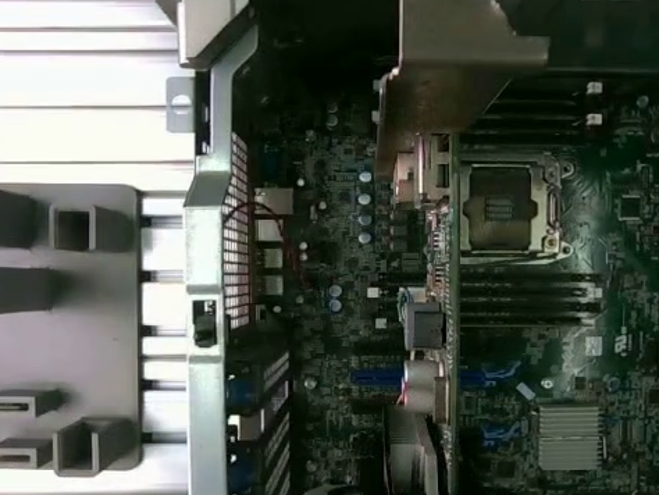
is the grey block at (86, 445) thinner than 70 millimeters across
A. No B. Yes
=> B. Yes
